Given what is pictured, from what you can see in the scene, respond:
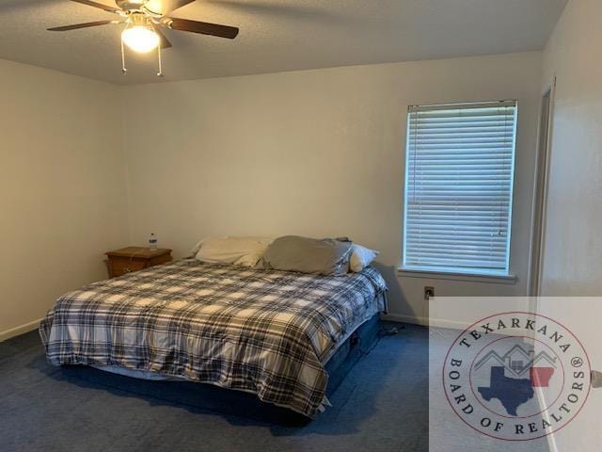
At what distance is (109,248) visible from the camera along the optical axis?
4.64 metres

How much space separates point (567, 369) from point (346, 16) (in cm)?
219

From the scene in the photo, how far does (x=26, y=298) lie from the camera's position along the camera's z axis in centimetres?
384

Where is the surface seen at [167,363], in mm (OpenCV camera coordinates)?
(-759, 786, 2529)

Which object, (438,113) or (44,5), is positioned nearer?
(44,5)

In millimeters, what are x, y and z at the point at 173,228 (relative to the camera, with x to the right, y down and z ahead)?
(-1372, 25, 4773)

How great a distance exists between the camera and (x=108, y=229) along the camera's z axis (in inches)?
182

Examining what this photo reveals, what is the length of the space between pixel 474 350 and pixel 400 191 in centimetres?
141

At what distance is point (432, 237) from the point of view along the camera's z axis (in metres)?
3.83

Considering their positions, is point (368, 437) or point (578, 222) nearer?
point (578, 222)

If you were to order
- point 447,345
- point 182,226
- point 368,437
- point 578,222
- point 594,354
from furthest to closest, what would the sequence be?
point 182,226 > point 447,345 > point 368,437 > point 578,222 > point 594,354

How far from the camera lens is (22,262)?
377 centimetres

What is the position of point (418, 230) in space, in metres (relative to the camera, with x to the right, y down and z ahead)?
(1.02, 0.04, 3.87)

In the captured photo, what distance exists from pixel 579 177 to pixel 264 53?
2.41 meters

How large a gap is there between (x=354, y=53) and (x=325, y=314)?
2.06m

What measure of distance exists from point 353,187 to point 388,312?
3.81 feet

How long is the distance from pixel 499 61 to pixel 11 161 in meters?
4.01

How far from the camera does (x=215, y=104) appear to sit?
4.40m

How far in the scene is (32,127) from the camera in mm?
3805

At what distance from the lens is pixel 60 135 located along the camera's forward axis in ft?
13.3

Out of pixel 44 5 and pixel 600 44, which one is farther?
pixel 44 5

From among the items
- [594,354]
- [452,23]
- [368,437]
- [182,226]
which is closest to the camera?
[594,354]

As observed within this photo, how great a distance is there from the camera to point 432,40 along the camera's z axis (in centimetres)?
309
